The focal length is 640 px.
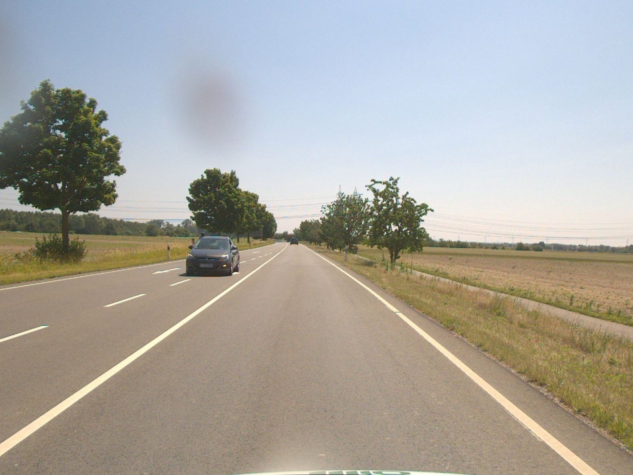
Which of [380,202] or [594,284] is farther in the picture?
[594,284]

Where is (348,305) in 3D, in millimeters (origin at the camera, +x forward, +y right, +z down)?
(14633, 739, 1490)

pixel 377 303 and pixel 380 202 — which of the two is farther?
pixel 380 202

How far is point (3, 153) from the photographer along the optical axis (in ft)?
100

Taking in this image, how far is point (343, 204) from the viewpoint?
7196 centimetres

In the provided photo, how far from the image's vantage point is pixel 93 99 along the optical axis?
33.5 m

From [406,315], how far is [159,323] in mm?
4874

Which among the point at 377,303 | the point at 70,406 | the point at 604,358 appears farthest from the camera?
the point at 377,303

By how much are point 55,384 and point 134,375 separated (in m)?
0.84

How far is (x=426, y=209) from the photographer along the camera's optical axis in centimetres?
4089

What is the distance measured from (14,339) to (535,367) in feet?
23.9

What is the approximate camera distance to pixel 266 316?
12.6 meters

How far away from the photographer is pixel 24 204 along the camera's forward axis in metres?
31.1

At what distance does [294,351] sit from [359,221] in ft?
203

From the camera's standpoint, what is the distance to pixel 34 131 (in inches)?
1189

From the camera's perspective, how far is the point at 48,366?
7429 mm

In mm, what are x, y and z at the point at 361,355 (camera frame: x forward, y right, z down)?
(8425, 597, 1482)

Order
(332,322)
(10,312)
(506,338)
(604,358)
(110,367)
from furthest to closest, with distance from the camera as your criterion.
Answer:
(10,312) → (332,322) → (506,338) → (604,358) → (110,367)

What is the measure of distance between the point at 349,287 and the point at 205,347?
11756 millimetres

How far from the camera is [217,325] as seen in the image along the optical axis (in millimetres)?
11193

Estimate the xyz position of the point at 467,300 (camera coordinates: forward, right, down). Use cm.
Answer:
(1746, 414, 164)

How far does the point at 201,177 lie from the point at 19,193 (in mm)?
45280

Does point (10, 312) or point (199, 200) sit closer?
point (10, 312)
